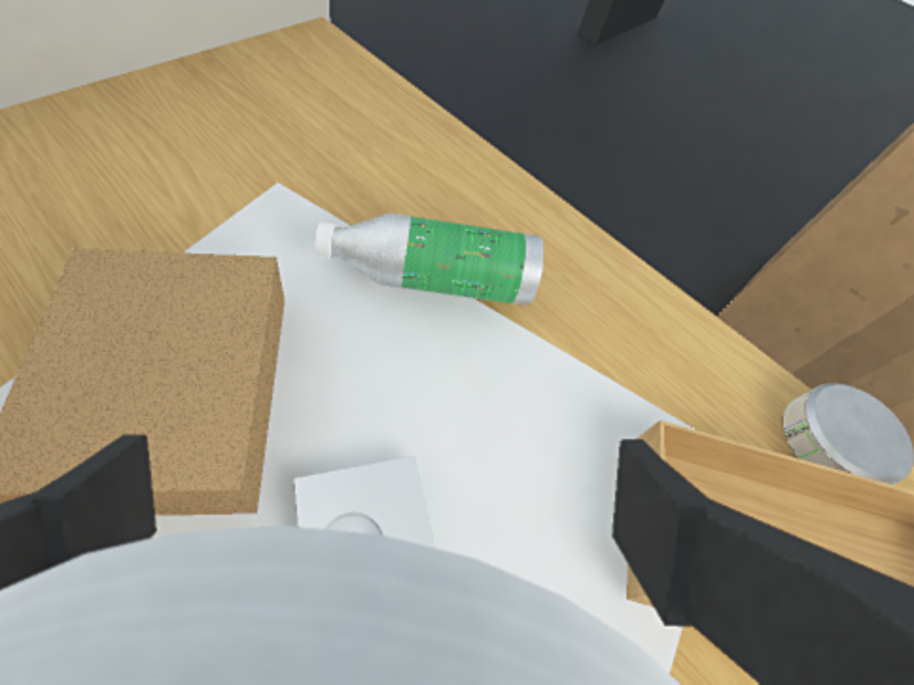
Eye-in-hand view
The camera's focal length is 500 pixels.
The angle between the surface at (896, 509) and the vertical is 1°.
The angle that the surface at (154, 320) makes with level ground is 0°.
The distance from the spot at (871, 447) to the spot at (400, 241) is 0.404 meters.
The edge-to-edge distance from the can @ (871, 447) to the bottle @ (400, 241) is 0.236 meters.
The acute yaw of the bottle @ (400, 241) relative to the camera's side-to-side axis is 3°.
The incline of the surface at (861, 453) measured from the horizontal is 0°.
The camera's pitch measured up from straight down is 33°.
